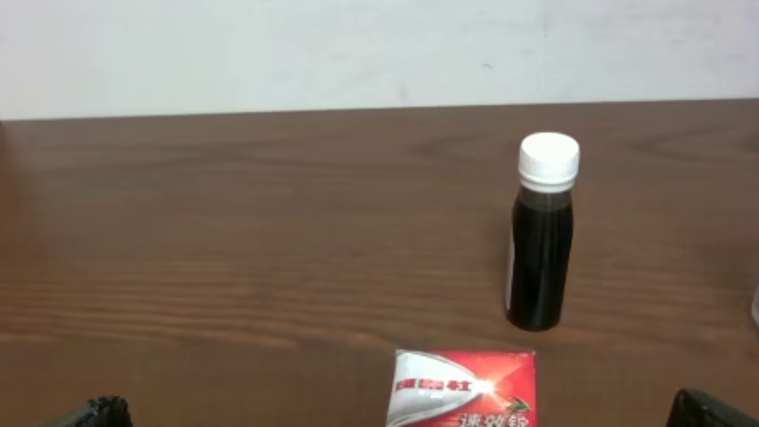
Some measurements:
Can you measure the white cap at (548, 150) to the bottle at (541, 245)? Round it. Tell me briefly.
approx 0.05 m
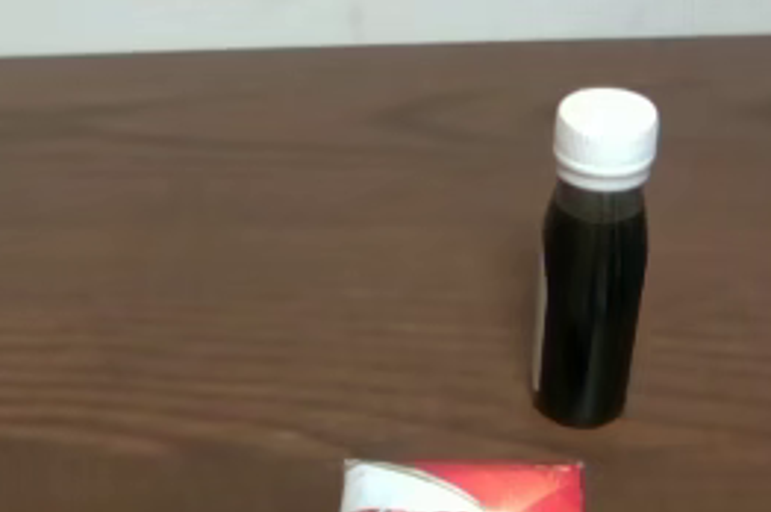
Can you measure the white cap at (604, 119) to the bottle at (592, 222)? Round it. Tell me briefly.
approx 0.03 m
